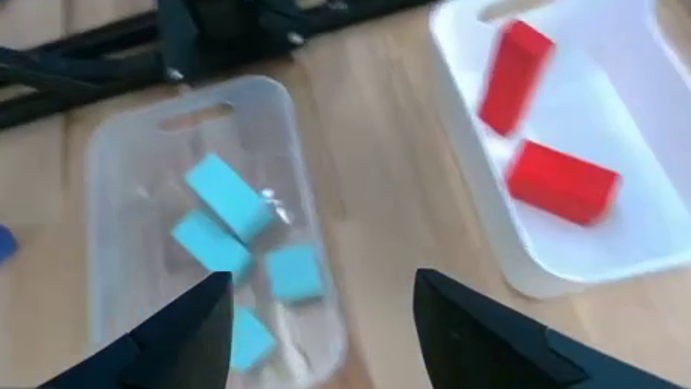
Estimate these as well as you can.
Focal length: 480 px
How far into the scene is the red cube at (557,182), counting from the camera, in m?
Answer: 0.305 meters
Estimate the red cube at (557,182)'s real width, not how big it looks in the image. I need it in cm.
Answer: 3.9 centimeters
